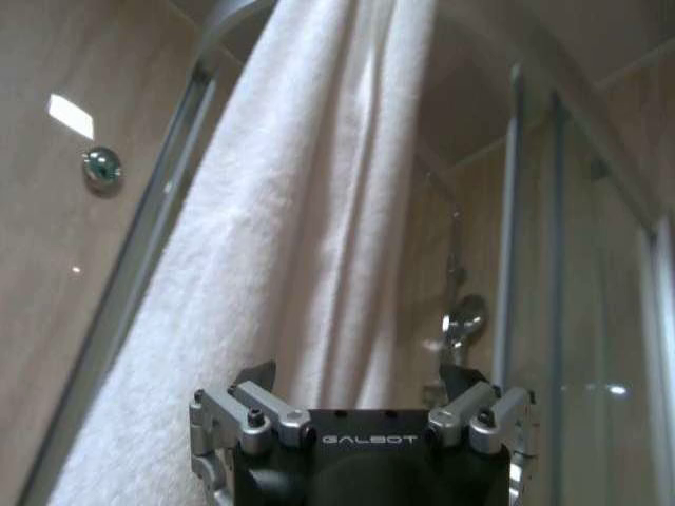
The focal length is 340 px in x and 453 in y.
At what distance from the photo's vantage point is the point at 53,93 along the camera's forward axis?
2.762 ft

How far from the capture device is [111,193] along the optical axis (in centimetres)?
86.9

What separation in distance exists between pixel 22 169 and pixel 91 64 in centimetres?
25.9

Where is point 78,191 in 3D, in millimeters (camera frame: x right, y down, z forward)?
(-647, -124, 834)

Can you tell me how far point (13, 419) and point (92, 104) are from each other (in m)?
0.573

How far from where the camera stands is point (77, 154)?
0.843 meters

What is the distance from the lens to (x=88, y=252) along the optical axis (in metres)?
0.825

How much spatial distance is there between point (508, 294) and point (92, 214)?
0.932 metres

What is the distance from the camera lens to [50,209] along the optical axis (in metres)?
0.801

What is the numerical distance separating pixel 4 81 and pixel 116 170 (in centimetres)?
26.3

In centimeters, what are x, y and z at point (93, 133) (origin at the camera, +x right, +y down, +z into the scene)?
(-63.5, -23.9, 86.7)

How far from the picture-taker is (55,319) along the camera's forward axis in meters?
0.774

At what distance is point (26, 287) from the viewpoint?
2.489 ft

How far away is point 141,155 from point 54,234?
0.799 ft

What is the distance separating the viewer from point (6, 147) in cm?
78.6

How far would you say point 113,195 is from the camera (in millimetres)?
870

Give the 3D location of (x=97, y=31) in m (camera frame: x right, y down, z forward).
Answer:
(-0.656, -0.456, 0.912)

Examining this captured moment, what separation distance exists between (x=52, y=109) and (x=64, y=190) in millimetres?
157

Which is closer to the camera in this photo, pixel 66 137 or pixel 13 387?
pixel 13 387
